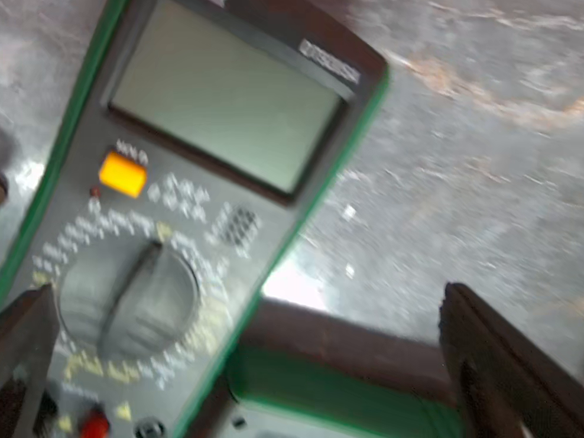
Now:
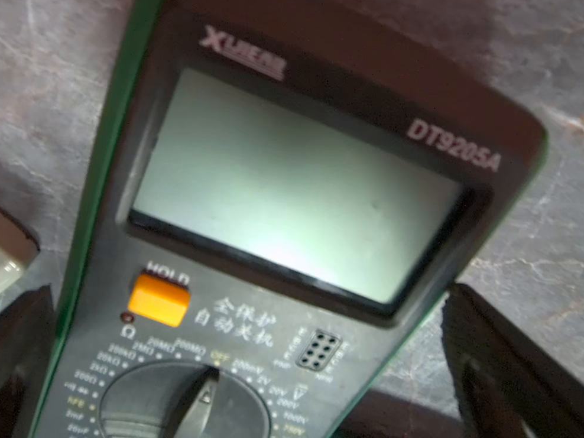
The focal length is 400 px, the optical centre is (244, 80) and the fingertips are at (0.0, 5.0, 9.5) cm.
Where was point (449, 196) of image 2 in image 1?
[329, 103]
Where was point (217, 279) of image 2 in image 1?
[167, 158]
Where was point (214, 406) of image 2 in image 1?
[154, 279]
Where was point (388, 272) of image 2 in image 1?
[289, 163]
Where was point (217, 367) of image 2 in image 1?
[161, 242]
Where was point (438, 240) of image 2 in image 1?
[324, 140]
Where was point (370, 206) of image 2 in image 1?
[277, 109]
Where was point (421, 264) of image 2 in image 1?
[312, 158]
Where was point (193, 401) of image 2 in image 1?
[137, 275]
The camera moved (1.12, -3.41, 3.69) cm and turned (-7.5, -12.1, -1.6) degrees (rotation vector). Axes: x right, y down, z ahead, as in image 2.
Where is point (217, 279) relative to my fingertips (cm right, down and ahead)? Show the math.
Match in image 1: (167, 158)
Lens distortion: small
Corrected for the turn = (167, 158) rotated by (7.5, 12.1, 1.6) degrees = (252, 103)
Shift in y = 103 − 279 = -176 px
Pixels from centre = 103 − 80 = 23 px
Depth = (focal length × move down − pixels from centre × move ahead) / shift = (400 × (-3.41) − 23 × 3.69) / (-176) = (-1364 − 84.87) / (-176) = -1448.87 / (-176) = 8.2 cm
Right of the camera ≈ -0.6 cm
Down from the camera ≈ 3.8 cm
From the fingertips = (right, down, depth) − fingertips = (-0.6, 3.8, 8.2) − (0.0, 5.0, 9.5) = (-0.6, -1.2, -1.3) cm
Would closing now pinch that exact spot? maybe
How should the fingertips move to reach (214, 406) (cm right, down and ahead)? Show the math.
Match in image 1: (154, 279)
Lens distortion: small
Corrected for the turn = (154, 279) rotated by (7.5, 12.1, 1.6) degrees = (238, 212)
Shift in y = 212 − 406 = -194 px
Pixels from centre = 212 − 80 = 132 px
Depth = (focal length × move down − pixels from centre × move ahead) / shift = (400 × (-3.41) − 132 × 3.69) / (-194) = (-1364 − 487.08) / (-194) = -1851.08 / (-194) = 9.5 cm
Right of the camera ≈ -0.7 cm
Down from the camera ≈ 7.3 cm
From the fingertips = (right, down, depth) − fingertips = (-0.7, 7.3, 9.5) − (0.0, 5.0, 9.5) = (-0.7, 2.3, 0.0) cm
Would closing now pinch that exact spot? no
